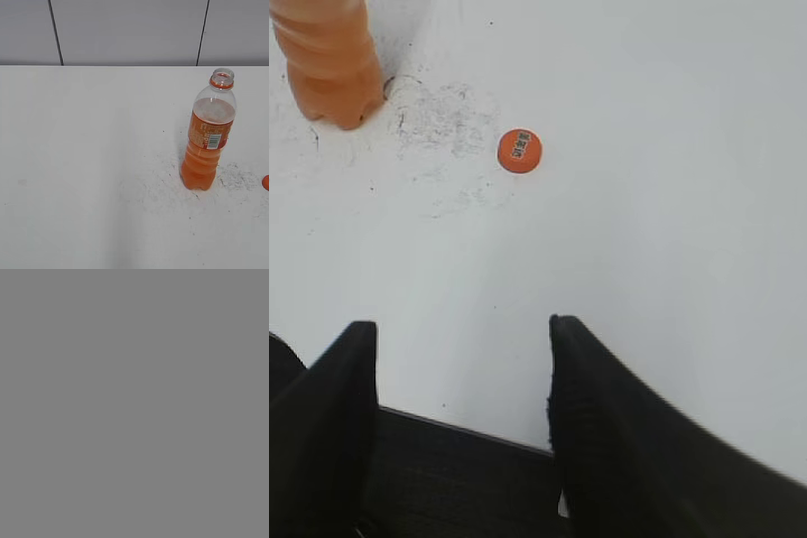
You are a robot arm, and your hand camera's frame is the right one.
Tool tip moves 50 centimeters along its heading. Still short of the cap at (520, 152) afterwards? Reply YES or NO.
NO

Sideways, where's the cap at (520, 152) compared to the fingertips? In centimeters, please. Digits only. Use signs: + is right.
+4.1

